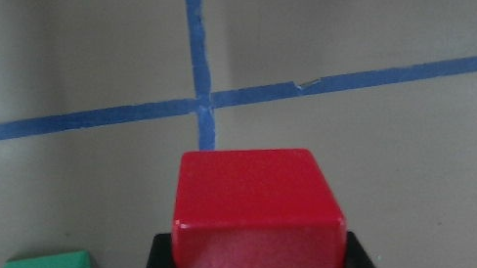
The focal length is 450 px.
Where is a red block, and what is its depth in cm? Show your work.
Position in the image: (259, 232)
Endpoints: (172, 238), (345, 238)
Apparent size = 345 - 172 = 173 px
Real size ≈ 5.2 cm
Depth = focal length · real size / apparent size = 450 · 5.2 / 173 = 13.5 cm
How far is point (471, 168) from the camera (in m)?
0.303
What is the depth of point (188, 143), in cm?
26.9
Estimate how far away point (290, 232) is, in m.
0.134
